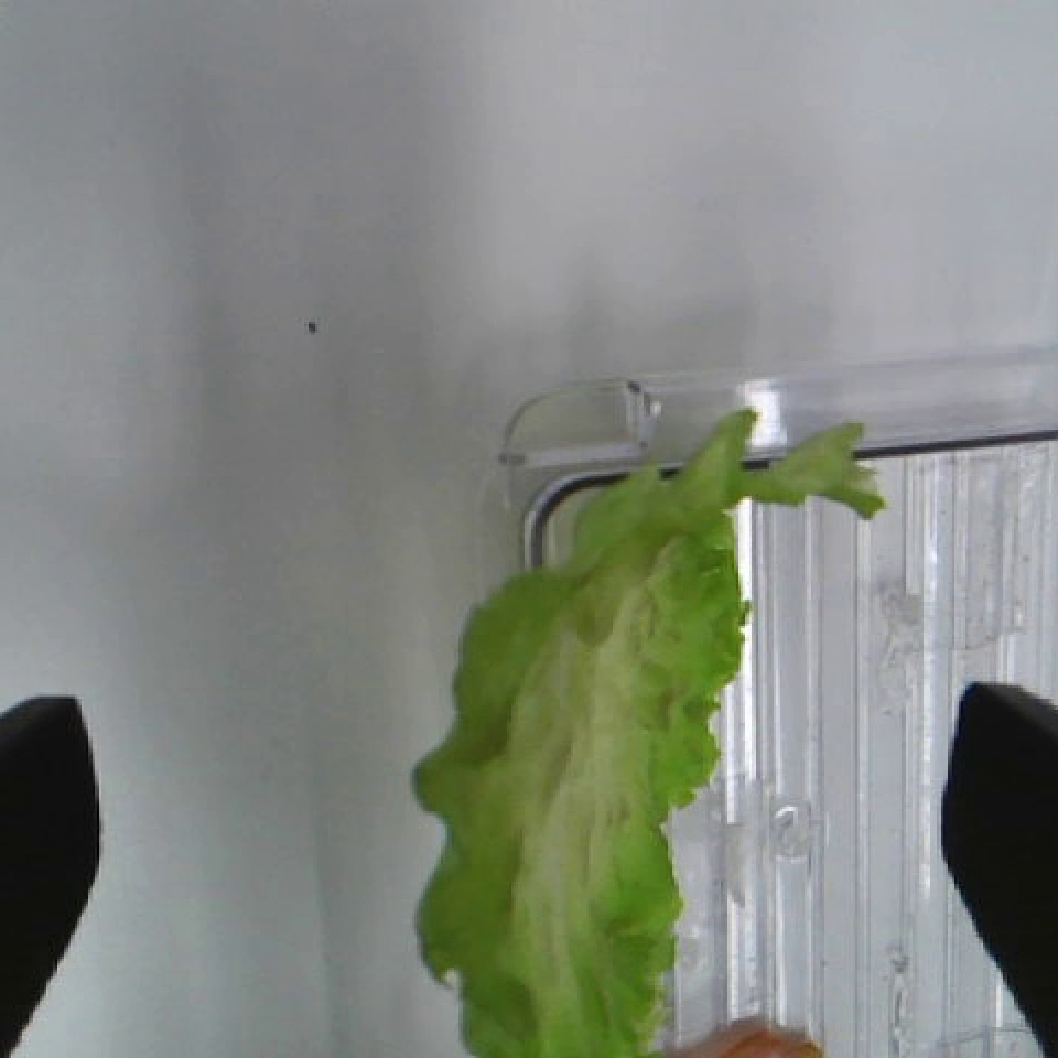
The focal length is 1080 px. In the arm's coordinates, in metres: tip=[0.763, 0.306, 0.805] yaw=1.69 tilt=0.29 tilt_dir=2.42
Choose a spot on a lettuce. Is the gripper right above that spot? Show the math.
Lettuce: pixel (596, 666)
Going straight down, the gripper lands at: (518, 765)
Gap right in the picture: about 0.018 m
Gap up in the picture: about 0.000 m
Picture right, in the arm's axes = (cos(yaw), sin(yaw)) = (cos(1.69), sin(1.69)) = (-0.119, 0.993)
Picture up, in the arm's axes = (-sin(yaw), cos(yaw)) = (-0.993, -0.119)
Move = gap right * picture right + gap up * picture up = 0.018 * (-0.119, 0.993) + 0.000 * (-0.993, -0.119) = (-0.002, 0.018) m
New position = tip + move = (0.763, 0.306) + (-0.002, 0.018) = (0.761, 0.324) m
Length of the move = sqrt((-0.002)^2 + 0.018^2) = 0.018 m
Lined up (within 0.02 m)? 0.018 < 0.02, so yes
